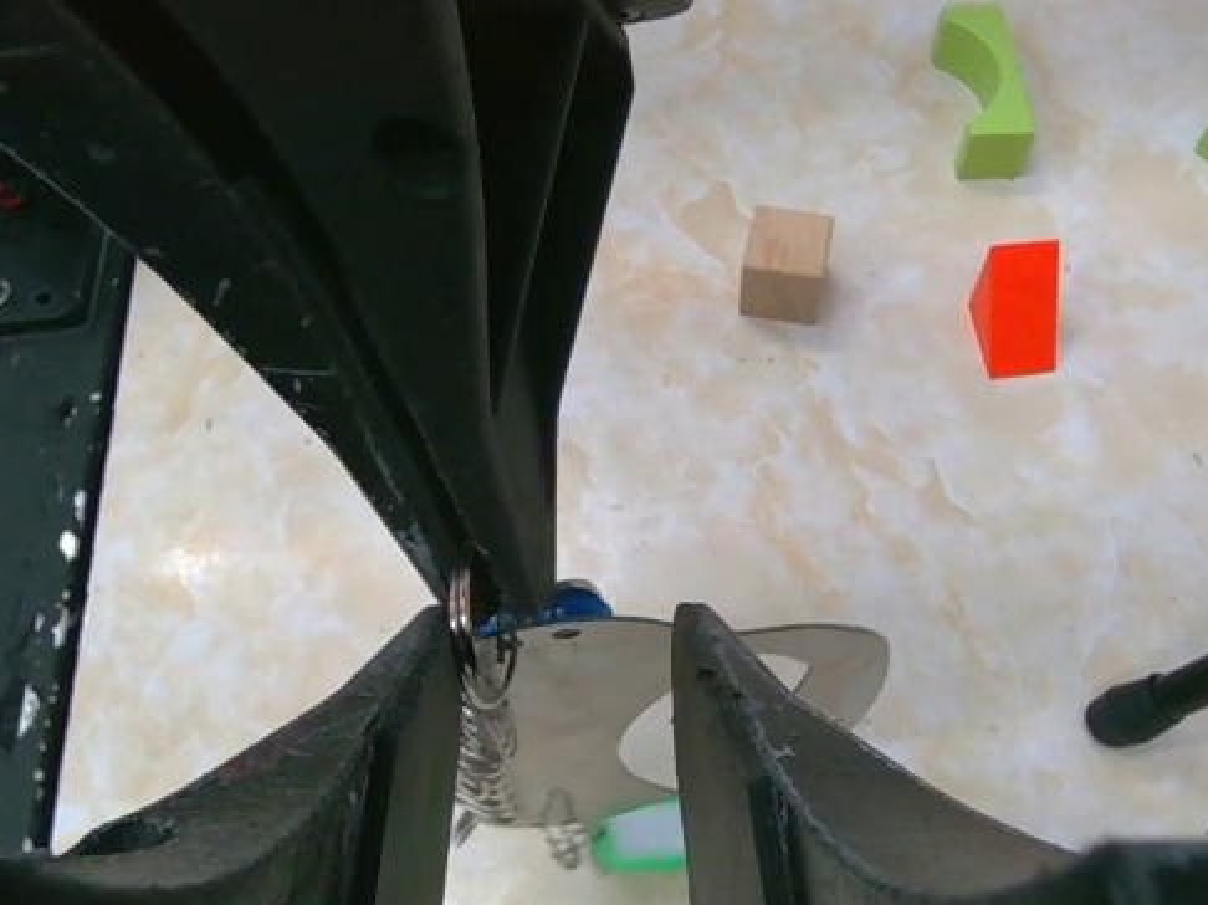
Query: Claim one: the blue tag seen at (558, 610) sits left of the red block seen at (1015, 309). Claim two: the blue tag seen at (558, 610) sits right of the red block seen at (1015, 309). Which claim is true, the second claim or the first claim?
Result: the first claim
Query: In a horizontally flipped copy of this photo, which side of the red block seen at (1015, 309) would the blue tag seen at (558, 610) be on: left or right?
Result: right
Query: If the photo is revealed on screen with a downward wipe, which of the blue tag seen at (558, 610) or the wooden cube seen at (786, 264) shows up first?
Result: the wooden cube
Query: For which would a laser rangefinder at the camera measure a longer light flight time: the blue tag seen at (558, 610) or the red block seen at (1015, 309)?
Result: the red block
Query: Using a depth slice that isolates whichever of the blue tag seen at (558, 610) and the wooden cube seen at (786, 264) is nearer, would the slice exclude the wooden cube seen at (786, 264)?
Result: yes
